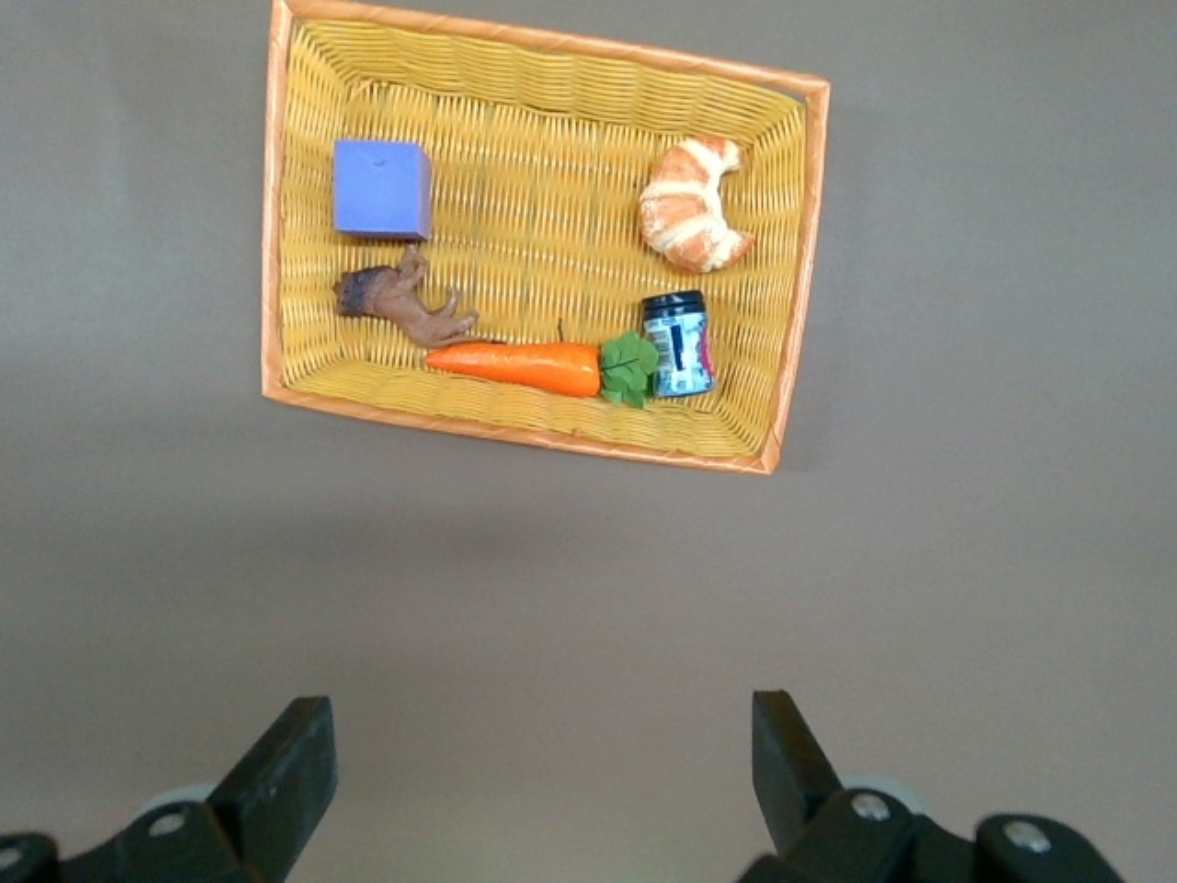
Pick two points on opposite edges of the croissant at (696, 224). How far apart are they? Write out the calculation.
Real span ≈ 9.6 cm
Edges: (683, 141), (704, 270)
Span in pixels = sqrt((704 - 683)^2 + (270 - 141)^2) = 131 px
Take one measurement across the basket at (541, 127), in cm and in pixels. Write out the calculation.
Real span ≈ 39.6 cm
Edges: (265, 197), (809, 278)
Span in pixels = sqrt((809 - 265)^2 + (278 - 197)^2) = 550 px
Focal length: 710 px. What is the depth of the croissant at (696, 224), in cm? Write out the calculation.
Distance = focal length * real span / span in pixels = 710 * 9.6 / 131 = 52.0 cm
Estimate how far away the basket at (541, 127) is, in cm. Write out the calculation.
Distance = focal length * real span / span in pixels = 710 * 39.6 / 550 = 51.1 cm
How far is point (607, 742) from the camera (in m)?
0.64
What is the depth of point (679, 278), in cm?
57.9
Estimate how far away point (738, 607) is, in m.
0.62
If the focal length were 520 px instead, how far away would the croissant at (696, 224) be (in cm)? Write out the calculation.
Distance = focal length * real span / span in pixels = 520 * 9.6 / 131 = 38.1 cm
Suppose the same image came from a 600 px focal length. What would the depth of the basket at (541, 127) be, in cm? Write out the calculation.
Distance = focal length * real span / span in pixels = 600 * 39.6 / 550 = 43.2 cm
